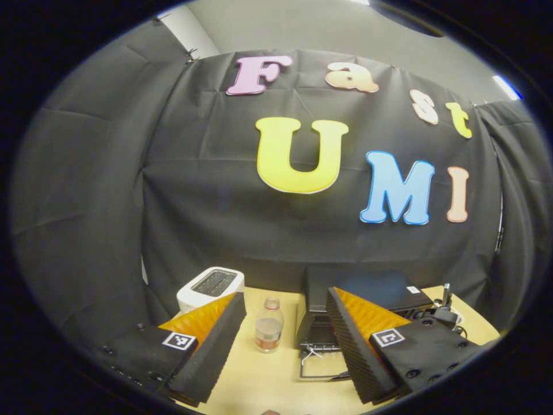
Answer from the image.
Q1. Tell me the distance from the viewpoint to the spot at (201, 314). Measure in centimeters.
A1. It's roughly 9.6 centimeters from the lens.

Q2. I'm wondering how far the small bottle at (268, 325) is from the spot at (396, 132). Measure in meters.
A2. Best guess: 0.888 meters.

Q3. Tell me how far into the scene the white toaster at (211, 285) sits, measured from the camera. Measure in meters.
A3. 0.437 meters from the camera.

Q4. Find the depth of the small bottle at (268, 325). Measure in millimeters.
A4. 320 millimeters.

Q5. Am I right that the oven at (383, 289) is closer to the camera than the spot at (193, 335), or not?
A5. No

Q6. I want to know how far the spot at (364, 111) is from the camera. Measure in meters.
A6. Maybe 0.610 meters.

